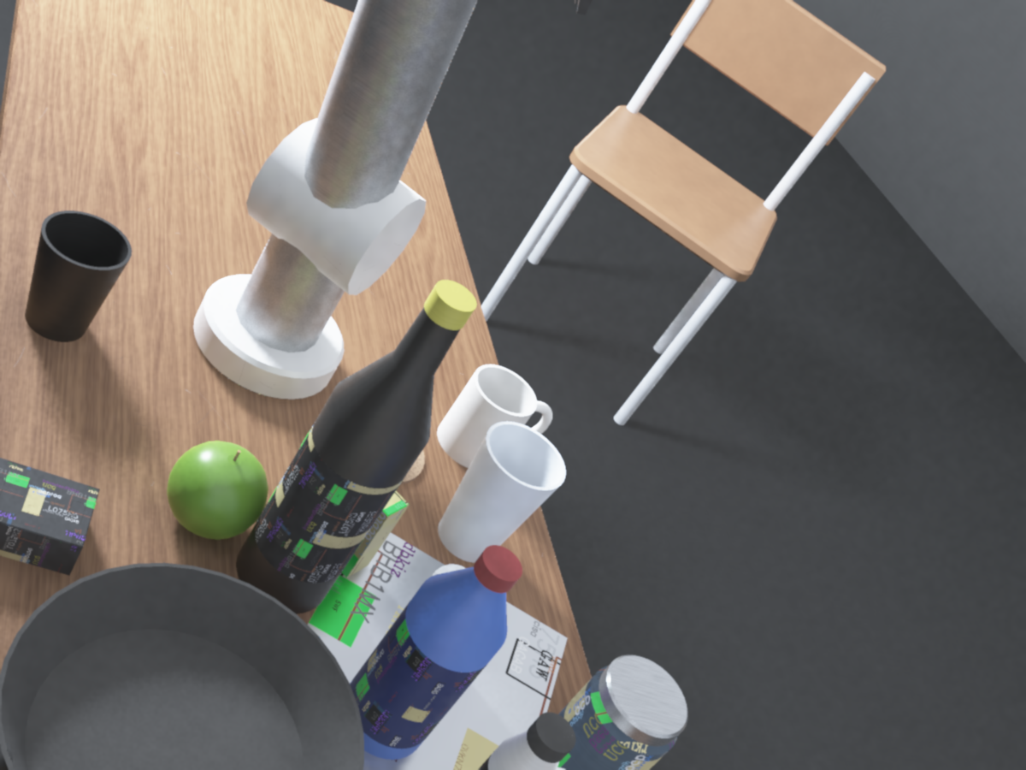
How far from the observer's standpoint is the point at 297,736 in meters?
0.867

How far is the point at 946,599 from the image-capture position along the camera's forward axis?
2.881 meters

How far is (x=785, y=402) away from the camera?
10.444 feet

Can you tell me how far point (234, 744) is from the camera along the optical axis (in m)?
0.838

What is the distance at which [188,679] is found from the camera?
85.6 cm

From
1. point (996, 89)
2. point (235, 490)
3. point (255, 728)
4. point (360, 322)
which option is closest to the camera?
point (255, 728)

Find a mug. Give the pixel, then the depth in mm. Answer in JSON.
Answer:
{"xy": [483, 414], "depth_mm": 1147}

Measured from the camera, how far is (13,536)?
0.845 metres

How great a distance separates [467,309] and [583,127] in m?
3.125

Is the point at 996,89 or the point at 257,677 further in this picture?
the point at 996,89

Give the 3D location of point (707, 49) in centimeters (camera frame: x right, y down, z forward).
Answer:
(42.3, -73.0, 268.8)

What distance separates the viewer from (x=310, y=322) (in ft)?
3.611

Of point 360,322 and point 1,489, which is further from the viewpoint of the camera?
point 360,322

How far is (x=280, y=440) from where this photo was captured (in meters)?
1.081

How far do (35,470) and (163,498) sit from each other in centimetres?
11.3

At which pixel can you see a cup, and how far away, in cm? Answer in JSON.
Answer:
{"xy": [497, 492], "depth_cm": 103.0}

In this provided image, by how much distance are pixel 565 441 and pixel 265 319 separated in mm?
1522

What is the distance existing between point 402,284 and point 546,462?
36.2cm

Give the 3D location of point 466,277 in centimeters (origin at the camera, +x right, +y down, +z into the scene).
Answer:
(-5.4, -12.5, 143.3)
